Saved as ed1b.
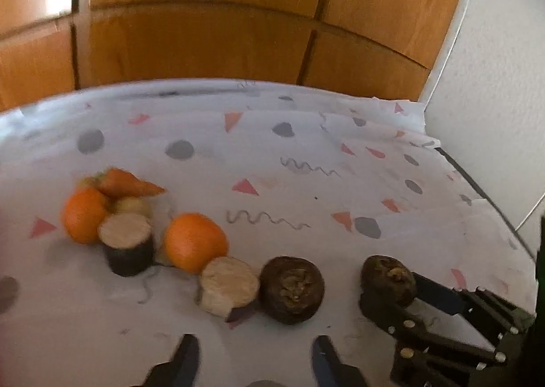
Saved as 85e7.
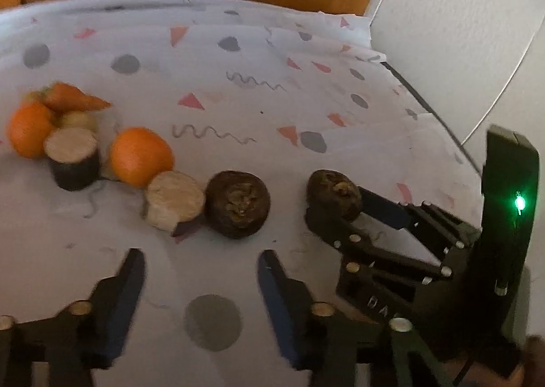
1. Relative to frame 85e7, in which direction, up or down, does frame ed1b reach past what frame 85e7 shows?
up
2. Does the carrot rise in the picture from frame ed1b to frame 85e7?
yes
